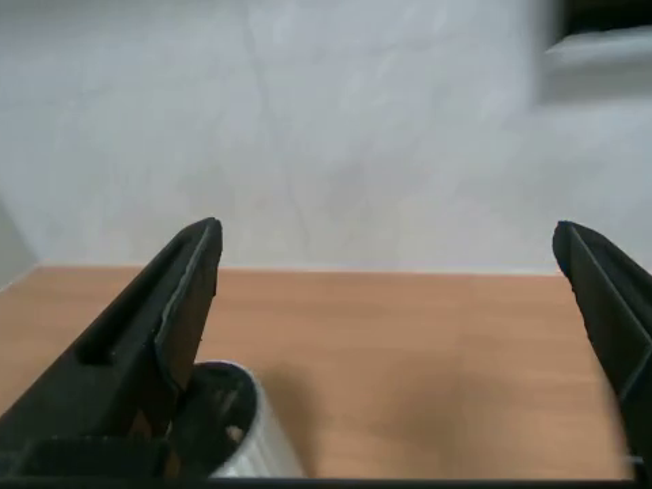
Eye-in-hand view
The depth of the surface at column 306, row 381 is 68.7 centimetres.
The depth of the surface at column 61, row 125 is 98.9 centimetres.
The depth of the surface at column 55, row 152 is 103.7 centimetres.
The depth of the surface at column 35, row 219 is 118.9 centimetres.
